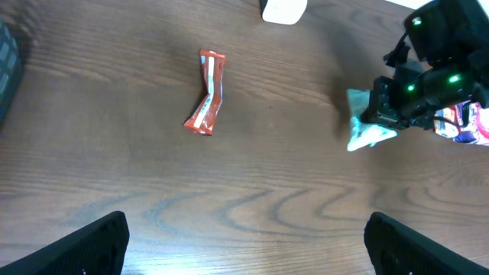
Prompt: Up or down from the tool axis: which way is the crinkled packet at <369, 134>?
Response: down

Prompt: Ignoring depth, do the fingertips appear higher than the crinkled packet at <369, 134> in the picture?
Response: no

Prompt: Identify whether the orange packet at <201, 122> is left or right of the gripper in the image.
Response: left

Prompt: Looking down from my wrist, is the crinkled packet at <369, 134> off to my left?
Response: no

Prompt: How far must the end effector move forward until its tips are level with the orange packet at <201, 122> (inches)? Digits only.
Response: 12.9

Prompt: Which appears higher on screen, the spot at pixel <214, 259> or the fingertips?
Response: the fingertips

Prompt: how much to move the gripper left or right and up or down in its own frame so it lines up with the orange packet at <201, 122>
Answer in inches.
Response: left 3.1, down 3.7

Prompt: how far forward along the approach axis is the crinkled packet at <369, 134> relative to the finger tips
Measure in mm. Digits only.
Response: 334

